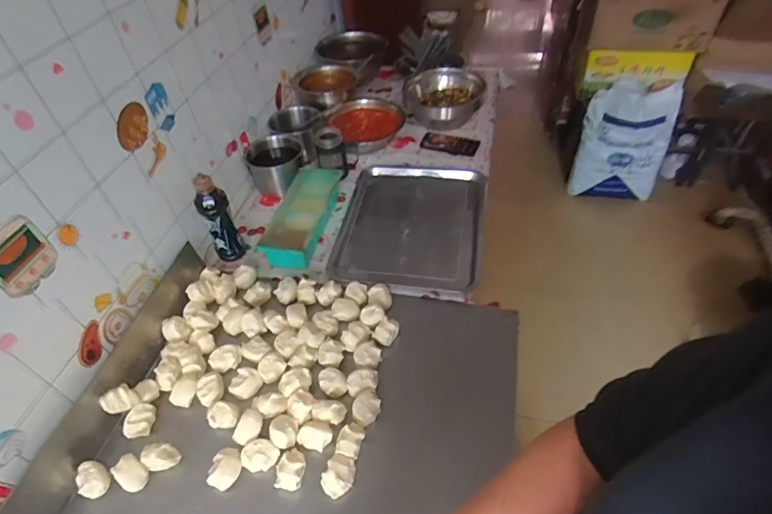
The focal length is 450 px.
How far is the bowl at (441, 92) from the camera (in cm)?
141.8
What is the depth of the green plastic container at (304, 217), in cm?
111.4
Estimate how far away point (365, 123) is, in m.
1.345
